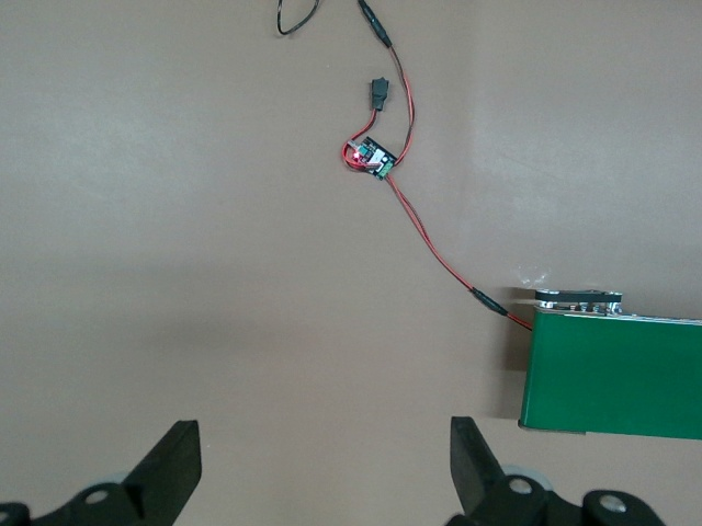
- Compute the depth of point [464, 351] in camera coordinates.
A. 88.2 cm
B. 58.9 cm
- B.
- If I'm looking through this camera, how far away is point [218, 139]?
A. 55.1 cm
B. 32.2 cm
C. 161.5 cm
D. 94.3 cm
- A.
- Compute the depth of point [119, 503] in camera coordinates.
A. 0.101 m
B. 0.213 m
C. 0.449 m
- A.
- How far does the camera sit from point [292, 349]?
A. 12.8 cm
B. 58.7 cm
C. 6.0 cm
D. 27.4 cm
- B.
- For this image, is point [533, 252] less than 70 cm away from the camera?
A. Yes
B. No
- A.
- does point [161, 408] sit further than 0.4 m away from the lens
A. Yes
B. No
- A.
